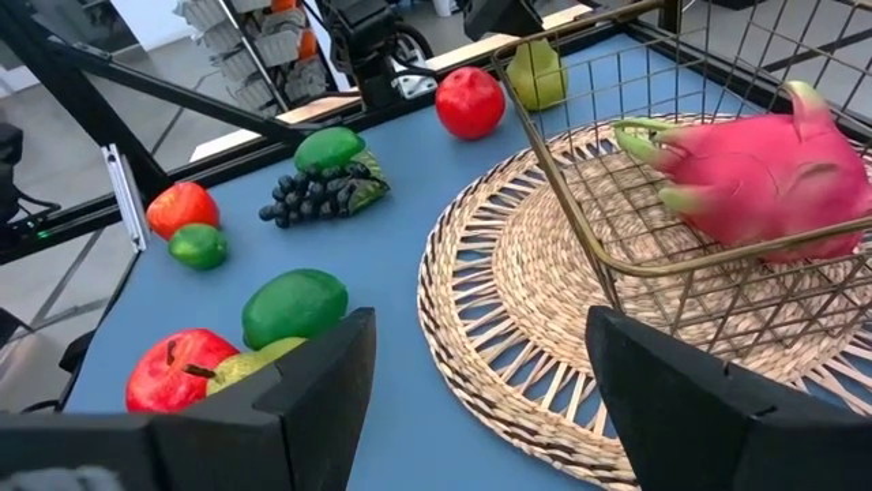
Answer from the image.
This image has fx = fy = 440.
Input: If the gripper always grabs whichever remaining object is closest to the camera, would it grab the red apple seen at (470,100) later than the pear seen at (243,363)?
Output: Yes
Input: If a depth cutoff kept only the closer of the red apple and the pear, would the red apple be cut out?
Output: Yes
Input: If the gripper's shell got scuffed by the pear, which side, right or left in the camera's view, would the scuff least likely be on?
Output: Right
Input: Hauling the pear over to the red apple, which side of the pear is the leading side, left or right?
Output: Right
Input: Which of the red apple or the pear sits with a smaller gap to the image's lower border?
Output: The pear
